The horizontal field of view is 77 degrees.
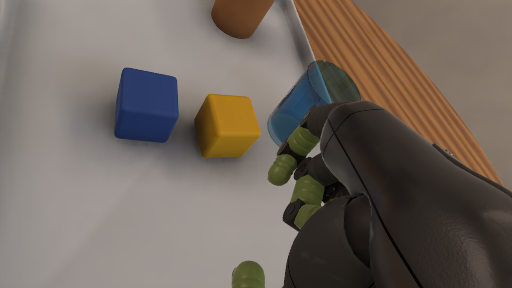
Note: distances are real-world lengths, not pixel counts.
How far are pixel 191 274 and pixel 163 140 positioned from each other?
0.127m

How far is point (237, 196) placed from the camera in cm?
33.3

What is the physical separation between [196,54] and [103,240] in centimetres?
24.8

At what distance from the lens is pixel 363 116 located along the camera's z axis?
121 mm

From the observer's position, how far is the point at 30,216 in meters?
0.243

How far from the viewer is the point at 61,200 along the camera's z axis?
0.847 feet

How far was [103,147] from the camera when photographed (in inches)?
11.63

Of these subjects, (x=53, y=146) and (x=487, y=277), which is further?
(x=53, y=146)

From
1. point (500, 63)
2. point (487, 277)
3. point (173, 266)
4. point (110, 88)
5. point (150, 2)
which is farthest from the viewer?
point (500, 63)

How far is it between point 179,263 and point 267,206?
10.9cm

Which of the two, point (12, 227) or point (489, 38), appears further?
point (489, 38)

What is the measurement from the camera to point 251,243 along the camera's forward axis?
314 mm

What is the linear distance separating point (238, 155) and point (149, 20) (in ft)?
0.682

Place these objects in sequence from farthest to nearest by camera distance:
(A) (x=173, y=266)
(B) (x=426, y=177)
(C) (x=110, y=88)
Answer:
(C) (x=110, y=88), (A) (x=173, y=266), (B) (x=426, y=177)

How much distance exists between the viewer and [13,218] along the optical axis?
238 mm

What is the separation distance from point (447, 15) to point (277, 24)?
162.9 cm

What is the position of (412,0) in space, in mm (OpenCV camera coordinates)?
(891, -817, 1847)

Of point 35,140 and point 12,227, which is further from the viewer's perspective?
point 35,140

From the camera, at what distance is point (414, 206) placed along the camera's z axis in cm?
7.9

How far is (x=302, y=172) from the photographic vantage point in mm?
183

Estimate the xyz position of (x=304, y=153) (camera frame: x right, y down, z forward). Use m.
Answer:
(0.029, 0.006, 0.193)

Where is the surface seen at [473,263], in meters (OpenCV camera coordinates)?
(0.043, 0.024, 0.064)

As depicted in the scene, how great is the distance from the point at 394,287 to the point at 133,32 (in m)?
0.390
